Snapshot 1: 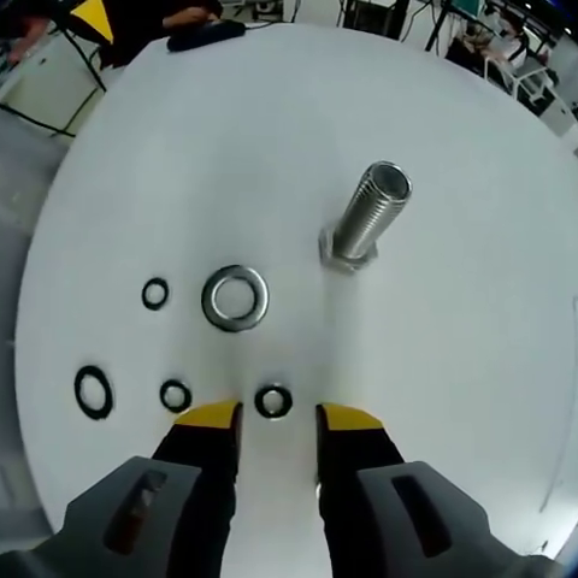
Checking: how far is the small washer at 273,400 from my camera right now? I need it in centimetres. around 12.5 cm
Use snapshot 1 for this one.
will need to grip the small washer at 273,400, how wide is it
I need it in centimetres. around 1.9 cm
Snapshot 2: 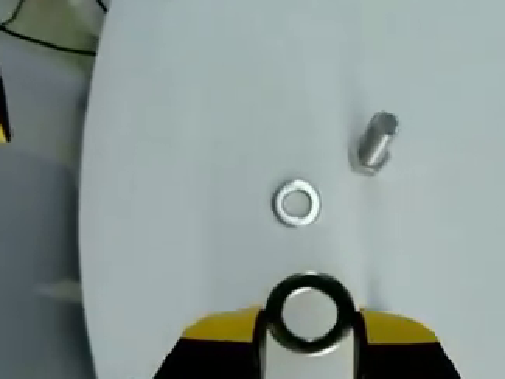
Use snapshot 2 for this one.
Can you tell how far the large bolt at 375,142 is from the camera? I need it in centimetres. around 21.2 cm
